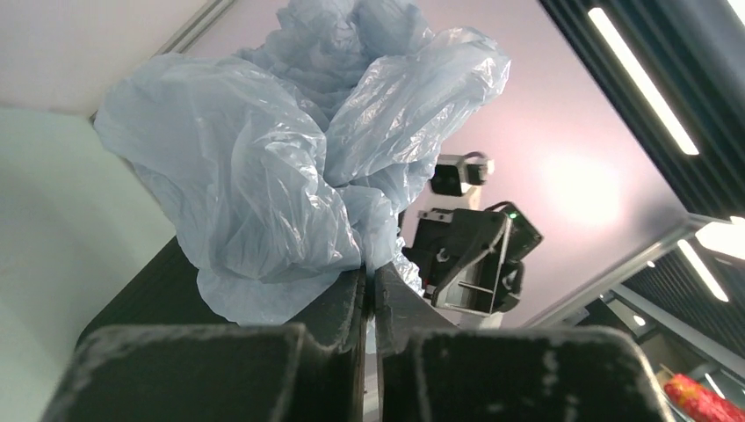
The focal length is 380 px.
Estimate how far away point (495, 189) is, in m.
0.864
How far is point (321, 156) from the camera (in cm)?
12.2
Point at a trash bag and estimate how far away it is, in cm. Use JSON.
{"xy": [280, 138], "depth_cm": 11.6}
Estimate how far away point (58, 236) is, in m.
0.602
